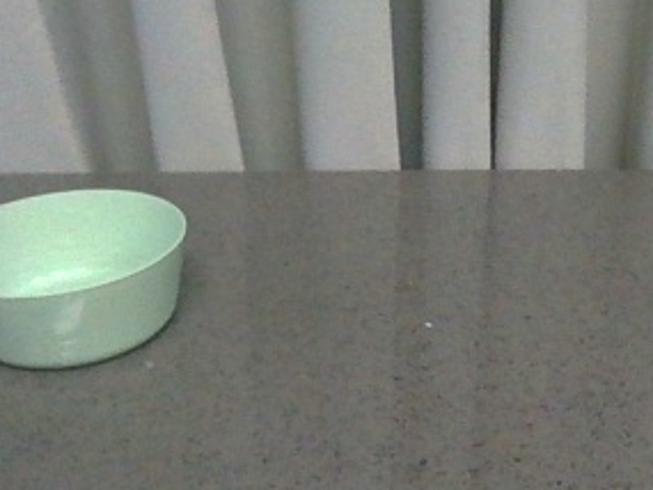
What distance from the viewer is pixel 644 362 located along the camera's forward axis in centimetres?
40.2

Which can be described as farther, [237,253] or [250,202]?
[250,202]

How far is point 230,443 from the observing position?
1.198 ft

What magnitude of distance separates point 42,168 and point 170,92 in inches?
4.55

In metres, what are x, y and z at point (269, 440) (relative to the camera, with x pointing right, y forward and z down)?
(-0.023, 0.365, 0.079)

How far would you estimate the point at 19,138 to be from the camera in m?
0.664

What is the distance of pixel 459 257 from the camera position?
0.509m

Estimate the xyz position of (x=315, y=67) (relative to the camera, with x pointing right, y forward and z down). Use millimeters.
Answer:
(-7, 617, -117)

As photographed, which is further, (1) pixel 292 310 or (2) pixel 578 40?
(2) pixel 578 40

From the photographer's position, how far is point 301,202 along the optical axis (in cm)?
58.9

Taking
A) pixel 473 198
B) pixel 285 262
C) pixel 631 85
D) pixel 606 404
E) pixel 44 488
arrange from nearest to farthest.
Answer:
pixel 44 488, pixel 606 404, pixel 285 262, pixel 473 198, pixel 631 85

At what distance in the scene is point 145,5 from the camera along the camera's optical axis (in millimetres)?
609

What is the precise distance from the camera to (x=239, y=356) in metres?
0.425

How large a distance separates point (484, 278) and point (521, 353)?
80 mm

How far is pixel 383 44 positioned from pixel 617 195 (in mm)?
181

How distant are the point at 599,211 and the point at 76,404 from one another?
0.334 metres

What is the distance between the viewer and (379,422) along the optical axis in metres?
0.372

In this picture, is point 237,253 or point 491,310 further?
point 237,253

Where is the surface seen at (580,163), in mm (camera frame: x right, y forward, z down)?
(181, 644, -58)

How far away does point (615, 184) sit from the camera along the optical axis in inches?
23.50

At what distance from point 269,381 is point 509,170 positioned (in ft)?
0.942

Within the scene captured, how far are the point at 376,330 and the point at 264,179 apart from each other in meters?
0.217

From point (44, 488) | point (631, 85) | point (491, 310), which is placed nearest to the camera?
point (44, 488)
